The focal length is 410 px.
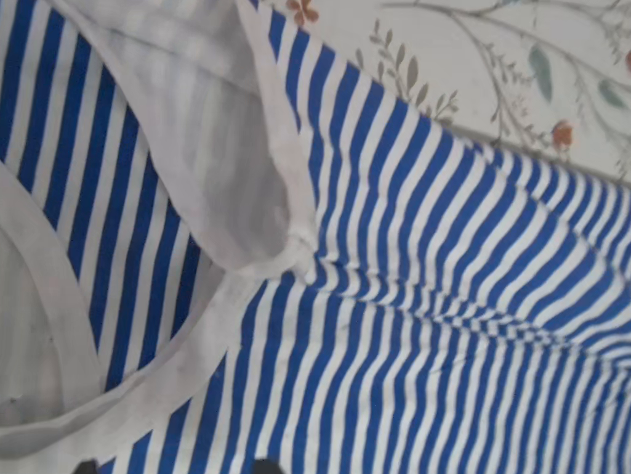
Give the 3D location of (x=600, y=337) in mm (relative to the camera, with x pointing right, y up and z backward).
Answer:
(114, -41, -223)

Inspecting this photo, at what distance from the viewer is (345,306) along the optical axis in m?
0.158

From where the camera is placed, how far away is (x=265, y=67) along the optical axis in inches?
4.94

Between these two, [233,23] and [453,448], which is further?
[453,448]

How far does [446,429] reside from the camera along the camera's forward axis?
189mm

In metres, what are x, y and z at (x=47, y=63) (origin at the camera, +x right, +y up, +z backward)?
(-0.081, 0.051, -0.110)

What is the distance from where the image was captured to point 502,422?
204mm

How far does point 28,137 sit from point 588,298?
0.730 ft

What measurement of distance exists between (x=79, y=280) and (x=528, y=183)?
184 mm

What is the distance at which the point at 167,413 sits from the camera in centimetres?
13.0

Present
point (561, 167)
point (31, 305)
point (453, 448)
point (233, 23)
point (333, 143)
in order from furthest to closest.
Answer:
point (561, 167) > point (453, 448) > point (333, 143) > point (233, 23) > point (31, 305)

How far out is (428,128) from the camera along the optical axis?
6.56 inches

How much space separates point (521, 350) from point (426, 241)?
0.072 meters

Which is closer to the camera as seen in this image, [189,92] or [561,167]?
[189,92]

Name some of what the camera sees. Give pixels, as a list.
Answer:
- white-edged neckline [66, 459]

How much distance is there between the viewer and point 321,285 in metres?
0.152

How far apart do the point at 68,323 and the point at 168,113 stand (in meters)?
0.071

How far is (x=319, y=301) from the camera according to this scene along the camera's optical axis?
153 mm
